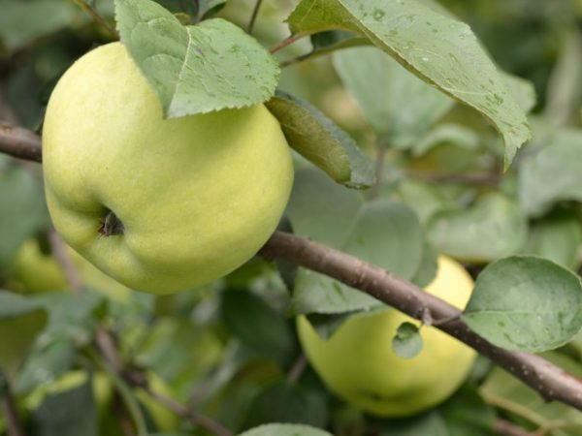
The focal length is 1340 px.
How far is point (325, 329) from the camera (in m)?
0.498
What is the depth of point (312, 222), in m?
0.504
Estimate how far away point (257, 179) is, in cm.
42.0
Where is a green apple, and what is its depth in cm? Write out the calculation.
Position in the image: (157, 178)
Edge pixels: (45, 118), (268, 236)
Apparent span = √((268 - 45)² + (236 - 118)²) = 252 px
Physical span ≈ 7.8 cm
Depth = focal length · physical span / apparent span = 1340 · 7.8 / 252 = 41.5 cm
